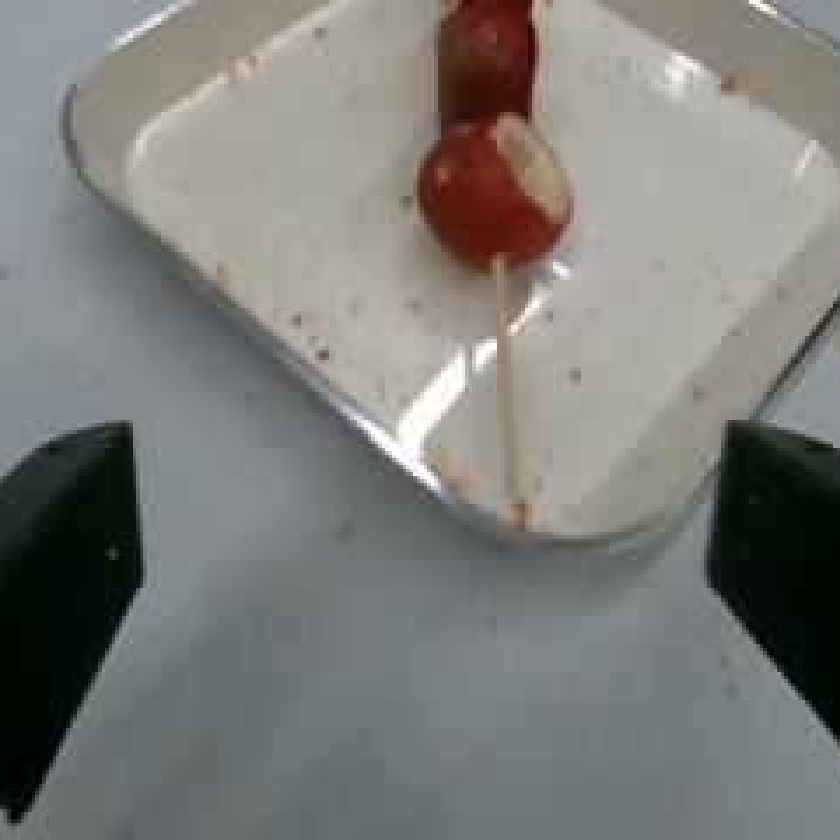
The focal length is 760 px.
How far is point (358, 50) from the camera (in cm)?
19.1
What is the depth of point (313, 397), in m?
0.153
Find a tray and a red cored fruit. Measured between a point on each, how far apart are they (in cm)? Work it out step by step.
Tray: pixel (743, 148), depth ≈ 18.4 cm
Red cored fruit: pixel (495, 201), depth ≈ 15.0 cm
Offset across the image ≈ 7.1 cm
Depth offset = 18.4 - 15.0 = 3.4 cm
Distance = sqrt(offset across the image^2 + depth offset^2) = sqrt(7.1^2 + 3.4^2) = 7.9 cm
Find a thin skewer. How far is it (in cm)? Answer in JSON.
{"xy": [498, 264], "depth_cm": 15.5}
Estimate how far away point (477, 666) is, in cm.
13.3
